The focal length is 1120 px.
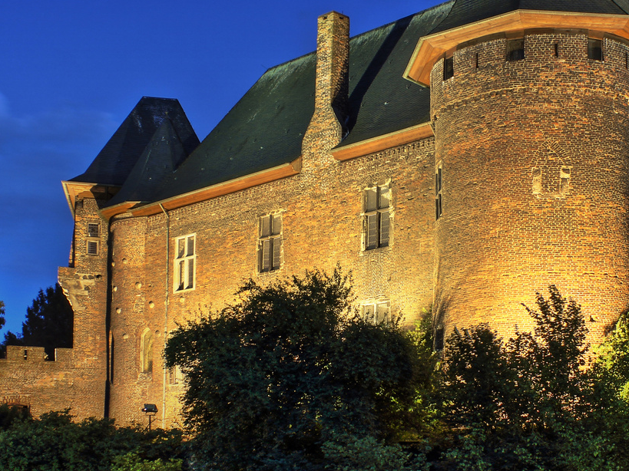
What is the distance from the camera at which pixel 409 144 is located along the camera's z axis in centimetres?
2609

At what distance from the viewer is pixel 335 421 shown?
17.6 metres

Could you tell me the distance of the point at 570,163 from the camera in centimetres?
2155

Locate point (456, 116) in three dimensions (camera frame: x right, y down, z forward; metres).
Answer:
(2.94, -2.47, 22.96)

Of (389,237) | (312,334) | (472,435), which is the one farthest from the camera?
(389,237)

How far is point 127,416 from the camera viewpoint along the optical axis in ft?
111

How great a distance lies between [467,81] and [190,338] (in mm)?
8120

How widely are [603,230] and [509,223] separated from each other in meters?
1.85

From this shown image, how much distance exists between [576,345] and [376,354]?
139 inches

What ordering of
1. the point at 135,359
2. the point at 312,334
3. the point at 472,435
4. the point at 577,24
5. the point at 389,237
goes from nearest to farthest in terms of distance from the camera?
the point at 472,435 < the point at 312,334 < the point at 577,24 < the point at 389,237 < the point at 135,359

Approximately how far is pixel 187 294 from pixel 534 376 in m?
18.7

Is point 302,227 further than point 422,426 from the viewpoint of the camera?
Yes

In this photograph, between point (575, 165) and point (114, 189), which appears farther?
point (114, 189)

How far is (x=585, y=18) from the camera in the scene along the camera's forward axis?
71.2 feet

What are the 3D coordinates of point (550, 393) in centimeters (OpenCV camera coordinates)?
(328, 220, 1545)

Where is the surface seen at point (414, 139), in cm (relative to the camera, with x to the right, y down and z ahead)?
(232, -224, 2585)

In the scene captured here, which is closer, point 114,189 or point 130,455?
point 130,455

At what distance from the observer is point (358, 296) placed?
26.8 metres

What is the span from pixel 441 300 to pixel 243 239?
9836 mm

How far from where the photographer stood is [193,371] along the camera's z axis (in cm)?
1879

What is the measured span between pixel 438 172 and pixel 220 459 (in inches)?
342

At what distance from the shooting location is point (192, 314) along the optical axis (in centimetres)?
3248

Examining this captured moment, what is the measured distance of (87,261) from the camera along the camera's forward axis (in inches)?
1407
